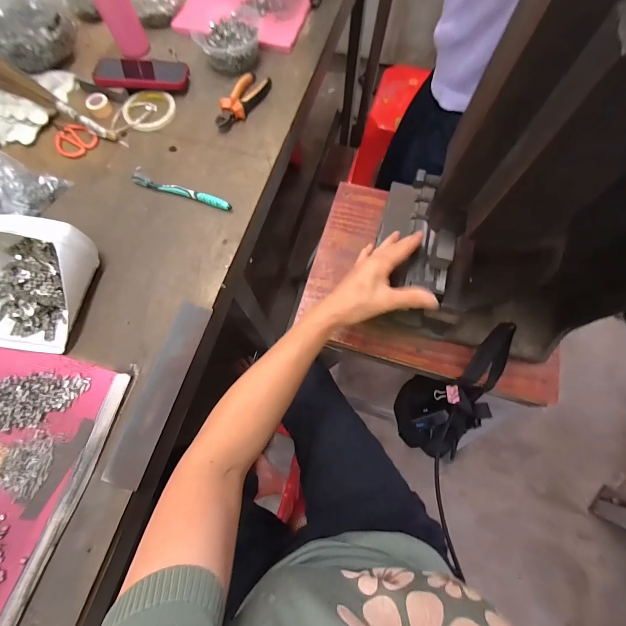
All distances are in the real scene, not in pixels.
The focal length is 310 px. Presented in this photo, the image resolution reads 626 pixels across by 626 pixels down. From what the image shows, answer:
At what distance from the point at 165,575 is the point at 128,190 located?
0.55 m

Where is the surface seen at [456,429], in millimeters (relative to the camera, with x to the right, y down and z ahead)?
(242, 196, 517)

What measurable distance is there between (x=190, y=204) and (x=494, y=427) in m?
1.10

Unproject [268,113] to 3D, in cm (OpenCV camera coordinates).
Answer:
(-8.5, -37.8, 58.2)

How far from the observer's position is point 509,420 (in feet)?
3.29

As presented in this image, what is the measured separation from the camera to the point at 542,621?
0.90 m

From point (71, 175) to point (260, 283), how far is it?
1.778ft

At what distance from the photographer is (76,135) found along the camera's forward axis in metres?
0.56

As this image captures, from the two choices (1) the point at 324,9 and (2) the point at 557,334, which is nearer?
(2) the point at 557,334

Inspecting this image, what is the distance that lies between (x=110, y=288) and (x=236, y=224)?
0.22 meters

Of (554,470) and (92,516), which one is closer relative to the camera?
(92,516)

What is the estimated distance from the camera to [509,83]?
200 millimetres

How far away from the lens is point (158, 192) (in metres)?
0.52

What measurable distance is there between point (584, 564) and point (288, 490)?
2.962 feet

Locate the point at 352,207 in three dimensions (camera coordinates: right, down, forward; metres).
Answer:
(0.071, -0.192, 0.559)

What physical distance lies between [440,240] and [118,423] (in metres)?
0.47

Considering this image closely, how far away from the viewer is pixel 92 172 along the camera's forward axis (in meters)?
0.54

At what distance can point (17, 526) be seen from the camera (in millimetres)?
363

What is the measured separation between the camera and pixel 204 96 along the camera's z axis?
1.931 feet

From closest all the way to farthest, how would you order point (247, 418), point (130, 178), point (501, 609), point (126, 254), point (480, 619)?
1. point (480, 619)
2. point (247, 418)
3. point (126, 254)
4. point (130, 178)
5. point (501, 609)

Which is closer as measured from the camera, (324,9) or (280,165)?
(280,165)

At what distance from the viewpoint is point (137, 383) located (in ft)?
1.39

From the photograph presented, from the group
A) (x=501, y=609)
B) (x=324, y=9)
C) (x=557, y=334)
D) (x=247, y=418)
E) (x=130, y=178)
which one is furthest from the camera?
(x=501, y=609)
